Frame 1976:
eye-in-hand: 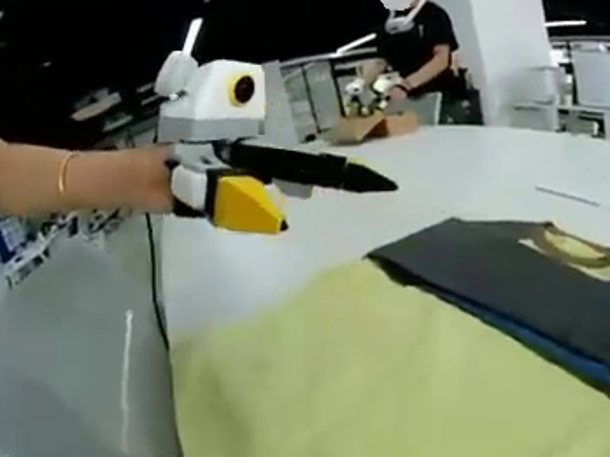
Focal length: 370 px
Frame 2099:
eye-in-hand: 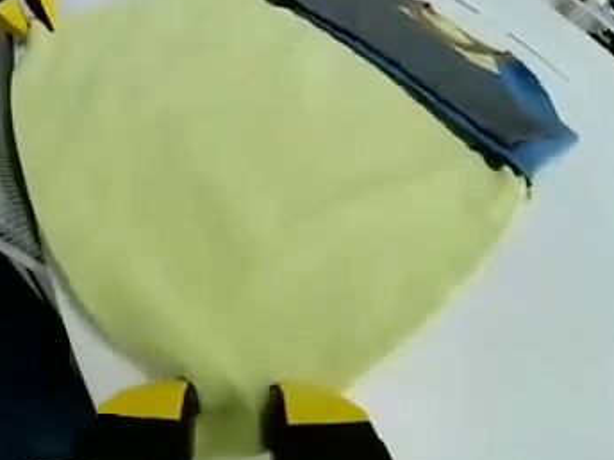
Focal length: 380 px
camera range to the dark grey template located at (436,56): 286 mm.
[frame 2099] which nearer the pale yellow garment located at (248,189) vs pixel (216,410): Pixel (216,410).
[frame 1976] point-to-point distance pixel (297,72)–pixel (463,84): 4582 mm.
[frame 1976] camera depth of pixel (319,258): 456 mm.
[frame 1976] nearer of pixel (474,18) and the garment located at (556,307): The garment located at (556,307).
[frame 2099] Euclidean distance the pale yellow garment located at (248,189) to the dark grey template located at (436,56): 226 mm.
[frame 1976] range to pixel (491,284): 291 mm.
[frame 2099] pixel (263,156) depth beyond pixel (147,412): 97 mm.
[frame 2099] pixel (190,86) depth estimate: 202 mm.
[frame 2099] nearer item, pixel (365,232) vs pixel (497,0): Pixel (365,232).
